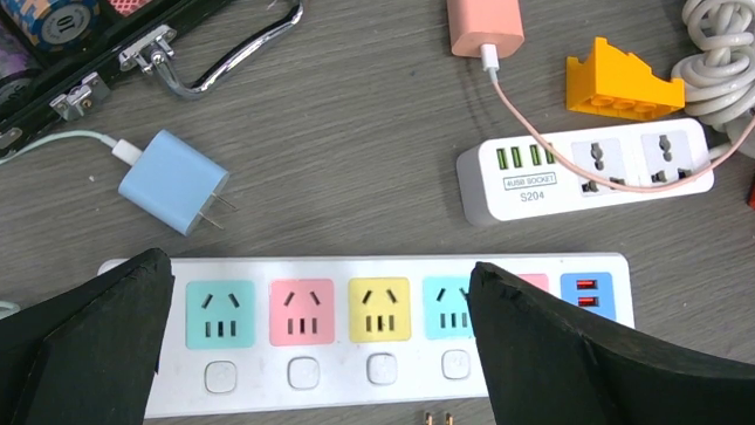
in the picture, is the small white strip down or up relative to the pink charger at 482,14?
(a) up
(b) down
b
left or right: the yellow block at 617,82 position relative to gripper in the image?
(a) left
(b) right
b
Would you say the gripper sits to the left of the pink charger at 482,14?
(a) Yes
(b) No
a
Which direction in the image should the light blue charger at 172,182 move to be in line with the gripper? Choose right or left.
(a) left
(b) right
b
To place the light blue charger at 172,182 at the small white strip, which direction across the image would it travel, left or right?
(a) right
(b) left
a
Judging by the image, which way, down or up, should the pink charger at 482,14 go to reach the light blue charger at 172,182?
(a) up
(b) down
b
